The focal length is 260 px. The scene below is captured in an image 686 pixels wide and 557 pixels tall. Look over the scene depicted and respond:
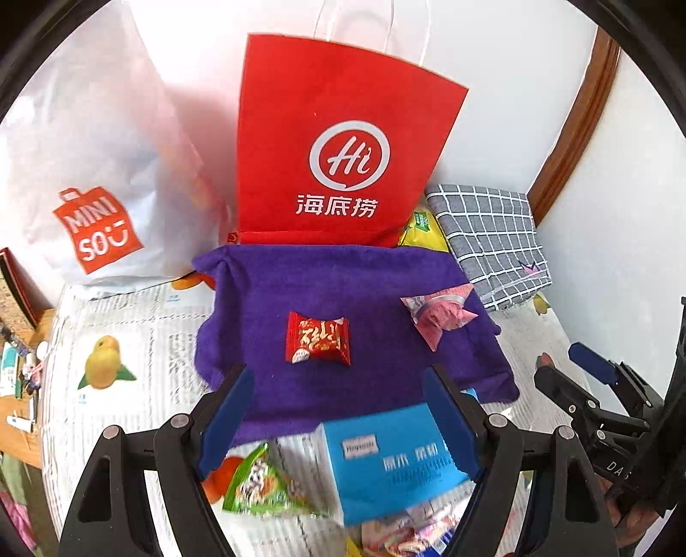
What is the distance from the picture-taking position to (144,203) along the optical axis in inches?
6.90

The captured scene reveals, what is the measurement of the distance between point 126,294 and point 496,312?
55.1cm

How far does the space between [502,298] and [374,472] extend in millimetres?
331

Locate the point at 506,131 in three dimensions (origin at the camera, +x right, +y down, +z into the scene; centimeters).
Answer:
(32.6, -32.2, 35.7)

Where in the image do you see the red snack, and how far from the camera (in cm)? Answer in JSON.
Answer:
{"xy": [317, 339], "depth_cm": 25.7}

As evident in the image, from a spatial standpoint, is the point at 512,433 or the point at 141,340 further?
the point at 141,340

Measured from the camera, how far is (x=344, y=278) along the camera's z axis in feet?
1.125

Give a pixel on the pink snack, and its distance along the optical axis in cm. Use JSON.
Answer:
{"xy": [437, 311], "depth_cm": 28.5}

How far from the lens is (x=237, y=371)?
0.100 m

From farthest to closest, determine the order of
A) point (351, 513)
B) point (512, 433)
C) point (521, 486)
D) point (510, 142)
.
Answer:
point (510, 142) → point (521, 486) → point (351, 513) → point (512, 433)

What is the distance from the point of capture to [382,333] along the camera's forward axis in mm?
307

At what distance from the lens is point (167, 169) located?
173mm

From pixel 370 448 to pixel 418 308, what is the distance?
0.187 meters

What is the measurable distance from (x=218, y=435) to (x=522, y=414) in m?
0.379

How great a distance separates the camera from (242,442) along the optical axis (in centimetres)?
18.4

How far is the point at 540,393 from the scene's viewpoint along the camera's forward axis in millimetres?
304

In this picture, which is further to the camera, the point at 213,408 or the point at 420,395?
the point at 420,395

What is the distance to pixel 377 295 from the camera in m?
0.339

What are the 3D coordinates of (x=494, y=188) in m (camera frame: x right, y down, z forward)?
(0.344, -0.241, 0.471)
